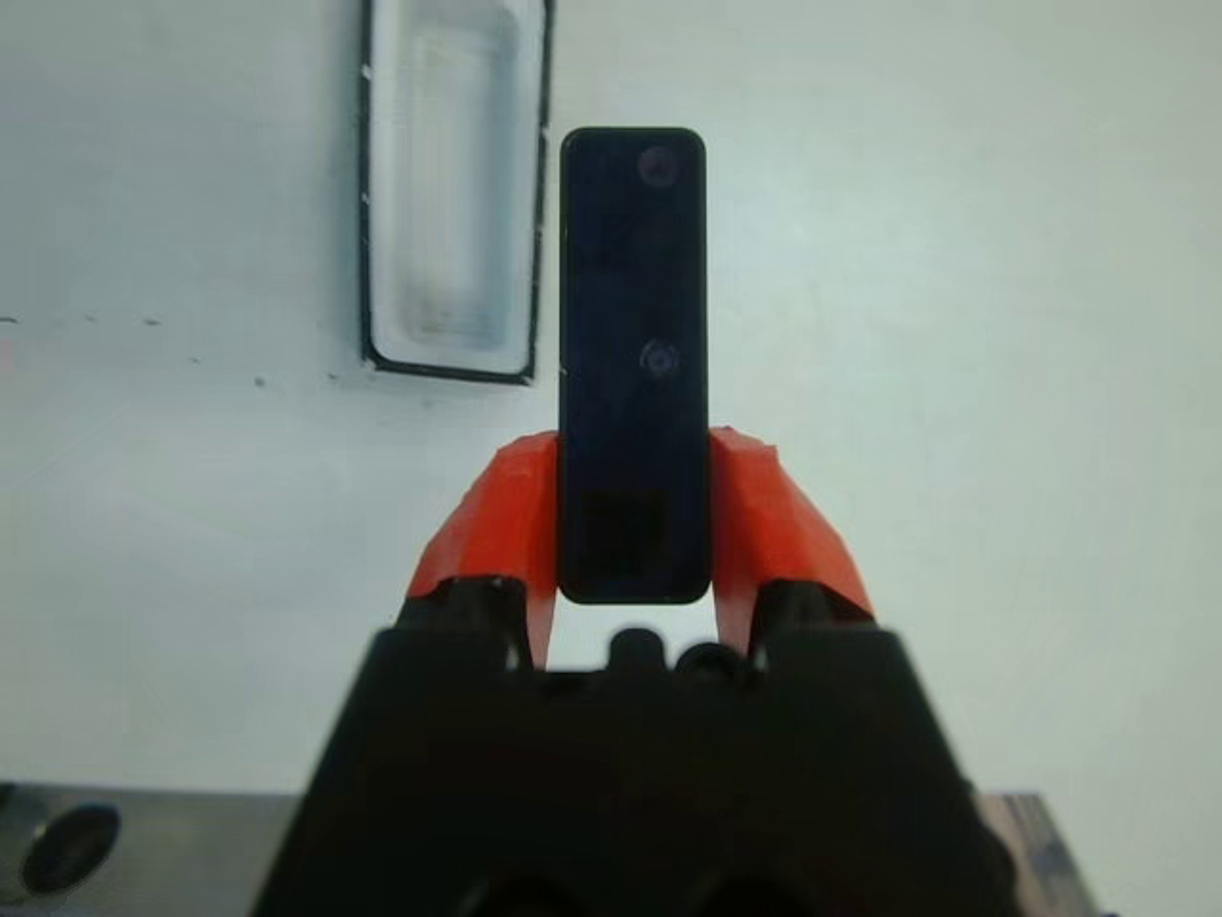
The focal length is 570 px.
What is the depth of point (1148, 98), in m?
0.221
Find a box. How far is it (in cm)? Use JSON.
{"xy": [455, 190], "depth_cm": 17.1}
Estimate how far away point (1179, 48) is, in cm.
22.0
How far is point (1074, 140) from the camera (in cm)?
21.7
